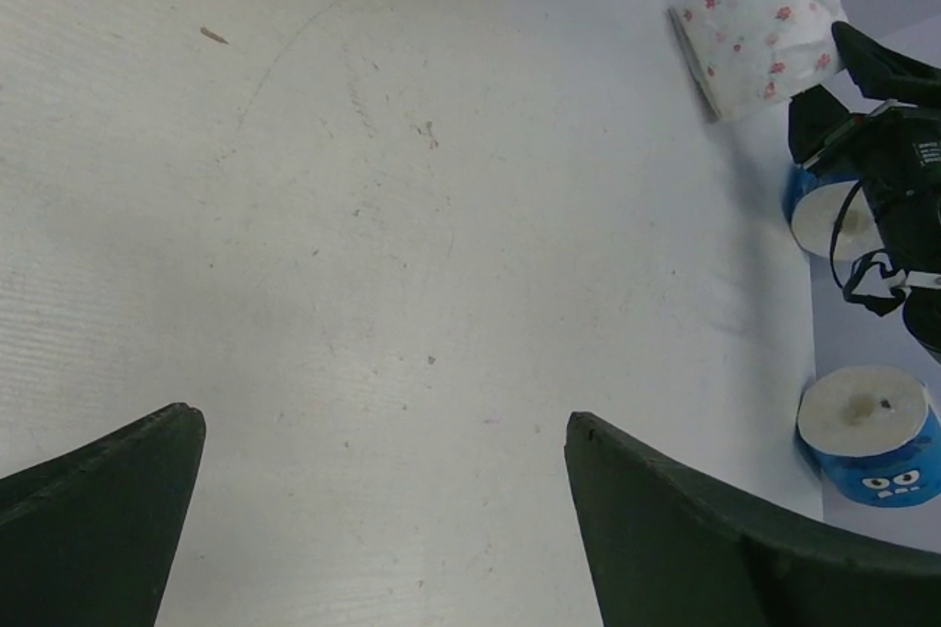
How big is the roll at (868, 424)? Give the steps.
Actual span ~ 14.2 cm
Edge pixels: (841, 370), (909, 505)
Span in the image = sqrt((909 - 841)**2 + (505 - 370)**2) = 151 px
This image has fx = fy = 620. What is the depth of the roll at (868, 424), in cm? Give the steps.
Depth = focal length * actual span / span in the image = 620 * 14.2 / 151 = 58.3 cm
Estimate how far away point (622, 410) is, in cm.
44.3
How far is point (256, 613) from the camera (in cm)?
26.0
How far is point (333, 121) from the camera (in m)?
0.309
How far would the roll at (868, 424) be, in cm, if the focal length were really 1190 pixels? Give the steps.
Depth = focal length * actual span / span in the image = 1190 * 14.2 / 151 = 111.9 cm
